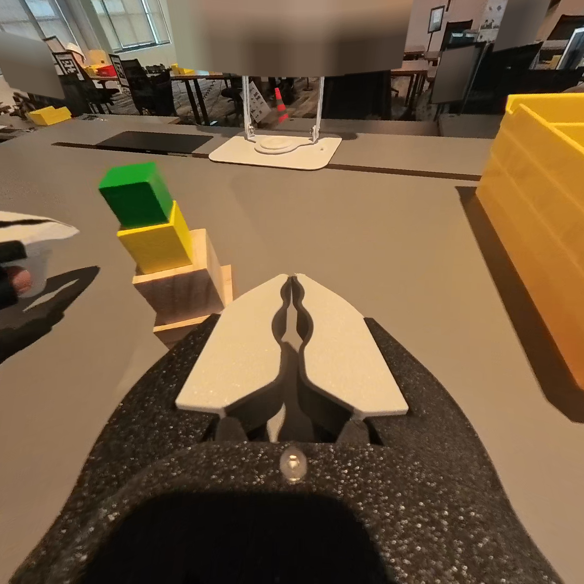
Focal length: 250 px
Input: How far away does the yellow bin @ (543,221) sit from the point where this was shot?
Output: roughly 0.20 meters
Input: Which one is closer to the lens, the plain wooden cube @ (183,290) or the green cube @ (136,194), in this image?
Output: the green cube
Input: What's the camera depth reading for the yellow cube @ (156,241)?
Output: roughly 0.12 meters
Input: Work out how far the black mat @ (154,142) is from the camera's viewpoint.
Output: roughly 0.54 meters
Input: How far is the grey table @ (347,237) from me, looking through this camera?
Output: roughly 0.28 meters
